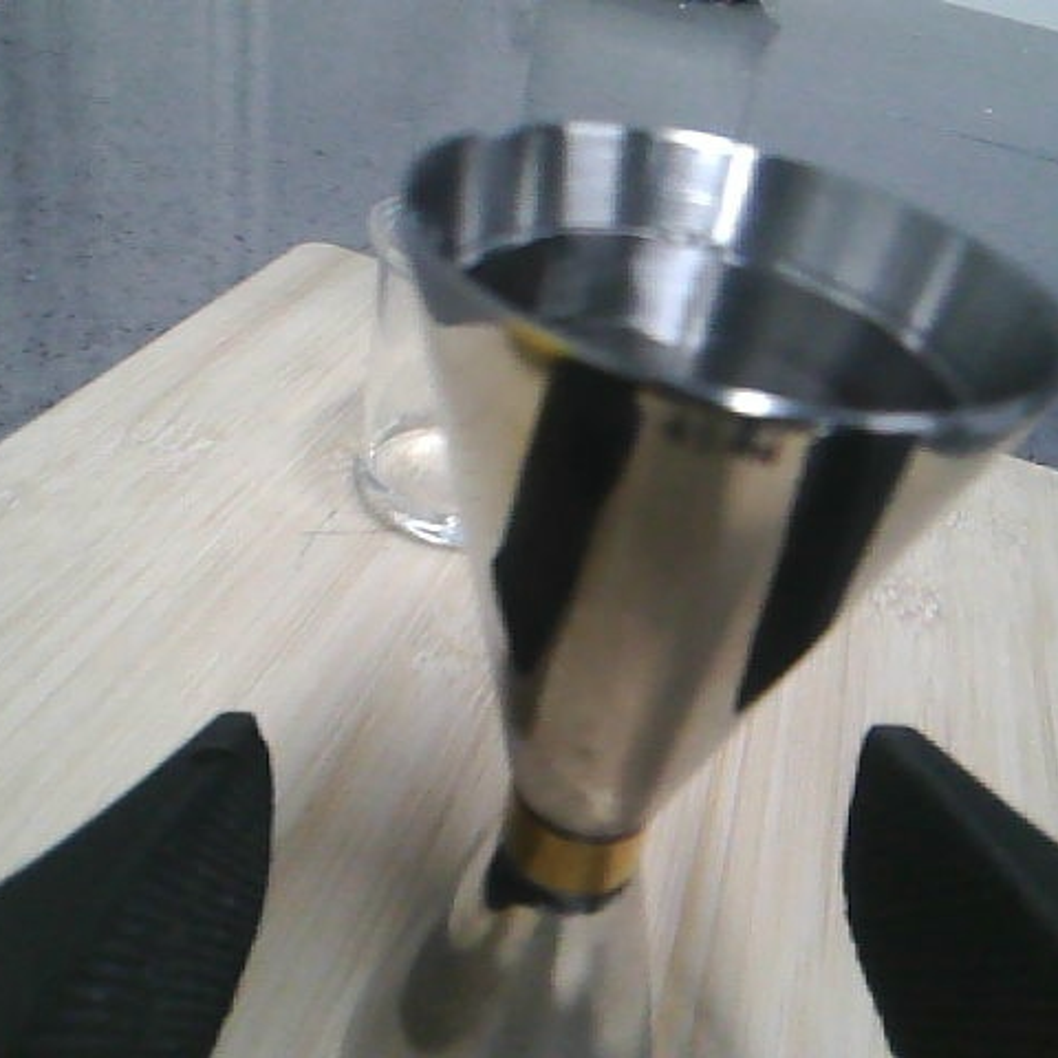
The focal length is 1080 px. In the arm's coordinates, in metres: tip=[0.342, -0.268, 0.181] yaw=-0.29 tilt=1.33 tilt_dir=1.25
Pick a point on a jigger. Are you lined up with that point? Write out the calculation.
Jigger: at (691, 497)
Spot straight below the gripper: (533, 921)
Offset right in the picture ≈ -0.001 m
Offset up in the picture ≈ -0.020 m, after correcting for the viewing angle (in raw pixels, the point is above the landing spot)
Picture right, in the arm's axes = (cos(yaw), sin(yaw)) = (cos(-0.29), sin(-0.29)) = (0.958, -0.286)
Picture up, in the arm's axes = (-sin(yaw), cos(yaw)) = (0.286, 0.958)
Move = offset right · picture right + offset up · picture up = -0.001 · (0.958, -0.286) + (-0.020) · (0.286, 0.958) = (-0.007, -0.019) m
Target = tip + move = (0.342, -0.268) + (-0.007, -0.019) = (0.335, -0.287) m
Length of the move = √((-0.007)² + (-0.019)²) = 0.02025 m
Lined up (within 0.02 m)? 0.02025 ≥ 0.02, so no
